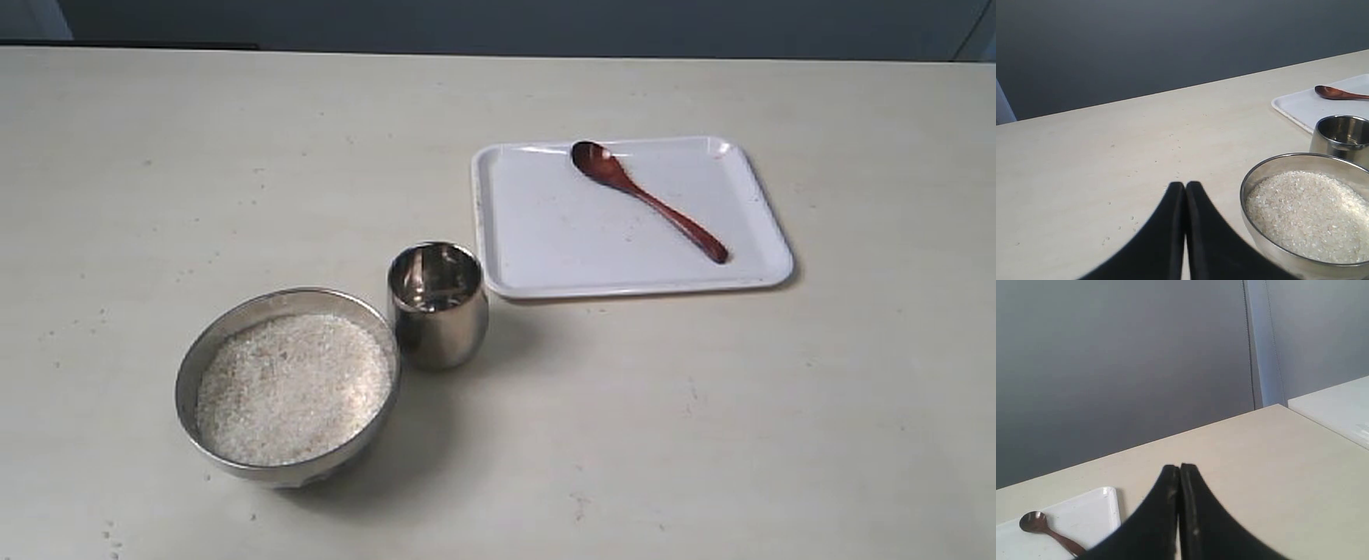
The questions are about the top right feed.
Distance the end effector must still advance to draw even with the cup near 1342,135, in cm? Tell me briefly.

About 26.8 centimetres along the axis.

Would the gripper still be short of the bowl near 1258,175 after advancing 30 centimetres in the direction it points?

No

Is the cup near 1342,135 rightward of where the gripper currently is?

Yes

Give me the side offset to the bowl near 1258,175, measured from the fingertips. (Unit: cm) Tell me briefly.

8.2 centimetres to the right.

